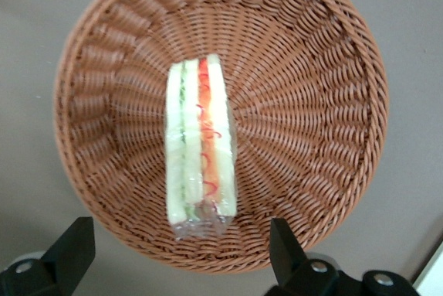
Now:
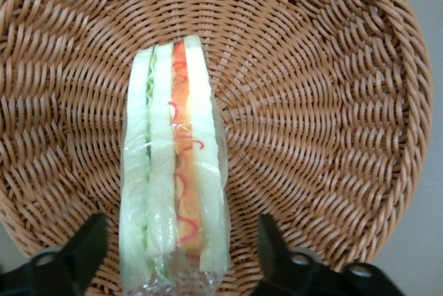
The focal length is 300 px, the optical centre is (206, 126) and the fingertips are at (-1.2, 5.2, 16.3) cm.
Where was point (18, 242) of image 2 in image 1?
[84, 201]
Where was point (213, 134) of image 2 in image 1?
[227, 128]
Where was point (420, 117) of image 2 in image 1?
[378, 119]
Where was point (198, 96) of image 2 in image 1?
[217, 102]
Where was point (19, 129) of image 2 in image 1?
[85, 120]
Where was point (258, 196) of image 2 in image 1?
[259, 175]
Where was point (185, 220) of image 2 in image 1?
[208, 182]
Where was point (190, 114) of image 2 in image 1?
[211, 114]
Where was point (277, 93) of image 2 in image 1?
[275, 97]
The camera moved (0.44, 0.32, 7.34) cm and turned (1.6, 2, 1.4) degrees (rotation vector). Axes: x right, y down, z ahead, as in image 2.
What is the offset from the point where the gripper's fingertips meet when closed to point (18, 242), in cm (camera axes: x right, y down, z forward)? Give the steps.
Match in image 1: (84, 201)
Lens distortion: small
With the camera's turn undone = (84, 201) rotated by (-1.6, -2, -1.4) degrees = (73, 214)
Shift in x = 73 - 18 = 55 px
Pixels from centre = 73 - 206 = -133 px
Depth = (focal length * move right - pixels from centre * move ahead) / shift = (300 * 0.44 - (-133) * 7.34) / 55 = (132 - (-976.22)) / 55 = 1108.22 / 55 = 20.1 cm
Right of the camera = (x - centre x) * depth / focal length = (18 - 206) * 20.1 / 300 = -12.6 cm
Down from the camera = (y - centre y) * depth / focal length = (242 - 126) * 20.1 / 300 = 7.8 cm
Offset = (right, down, depth) - fingertips = (-12.6, 7.8, 20.1) - (-1.2, 5.2, 16.3) = (-11.4, 2.6, 3.8) cm
Between the fingers? no
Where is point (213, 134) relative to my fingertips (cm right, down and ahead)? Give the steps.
Match in image 1: (227, 128)
Lens distortion: small
With the camera's turn undone = (227, 128) rotated by (-1.6, -2, -1.4) degrees = (217, 136)
Shift in x = 217 - 213 = 4 px, too small to triangulate
Depth: about 15.2 cm
Right of the camera = (x - centre x) * depth / focal length = (213 - 206) * 15.2 / 300 = 0.4 cm
Down from the camera = (y - centre y) * depth / focal length = (134 - 126) * 15.2 / 300 = 0.4 cm
Offset = (right, down, depth) - fingertips = (0.4, 0.4, 15.2) - (-1.2, 5.2, 16.3) = (1.6, -4.8, -1.1) cm
Between the fingers? no
